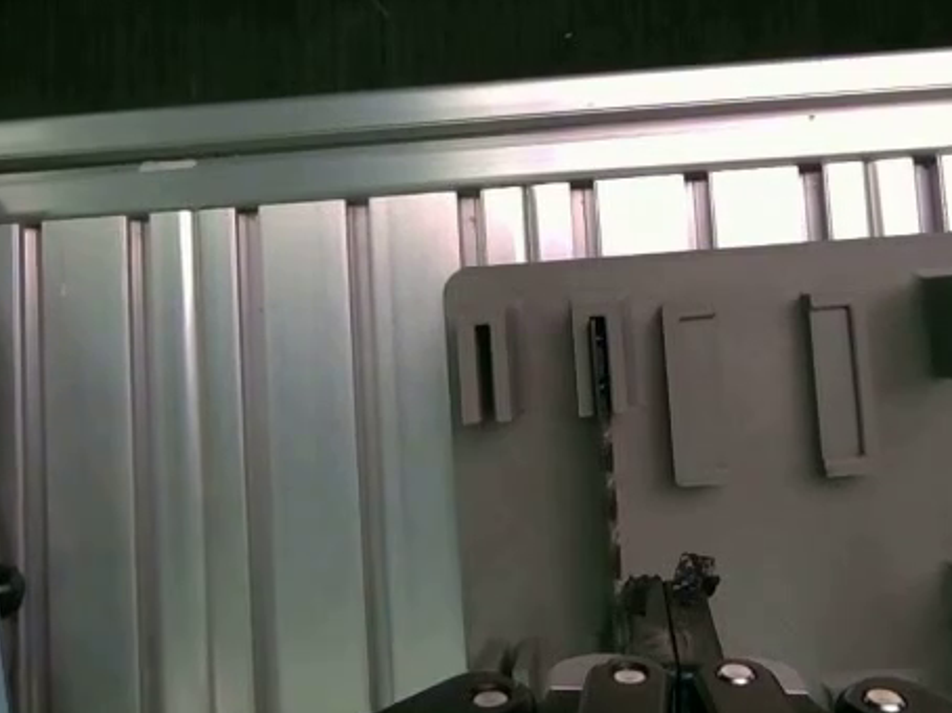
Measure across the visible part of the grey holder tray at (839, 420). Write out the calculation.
Physical size ≈ 14.3 cm
Edges: (778, 248), (810, 683)
Apparent size = √((810 − 778)² + (683 − 248)²) = 436 px
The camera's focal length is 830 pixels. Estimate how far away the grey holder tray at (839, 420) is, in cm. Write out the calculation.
Depth = focal length × physical size / apparent size = 830 × 14.3 / 436 = 27.2 cm
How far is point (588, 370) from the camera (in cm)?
26.2
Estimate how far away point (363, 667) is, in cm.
28.0
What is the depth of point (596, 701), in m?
0.10
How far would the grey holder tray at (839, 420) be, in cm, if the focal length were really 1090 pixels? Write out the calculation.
Depth = focal length × physical size / apparent size = 1090 × 14.3 / 436 = 35.8 cm
